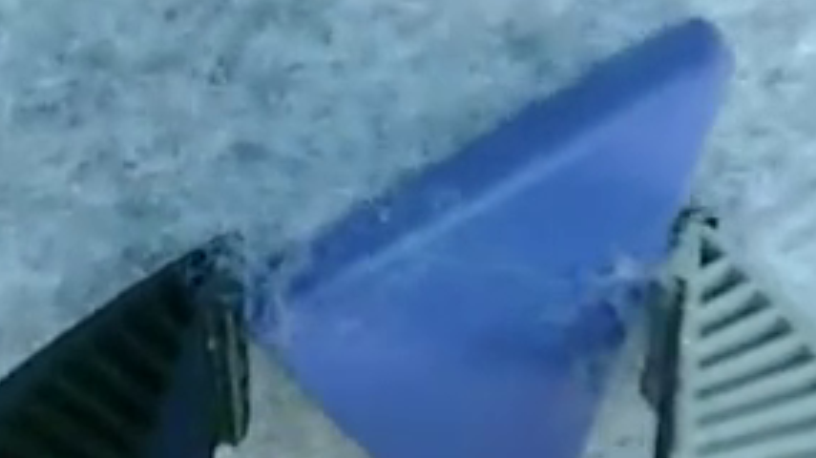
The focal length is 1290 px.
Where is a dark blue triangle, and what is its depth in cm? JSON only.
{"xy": [448, 322], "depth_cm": 11.2}
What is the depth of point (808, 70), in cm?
10.9
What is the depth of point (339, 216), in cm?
11.3
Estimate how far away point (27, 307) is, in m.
0.117
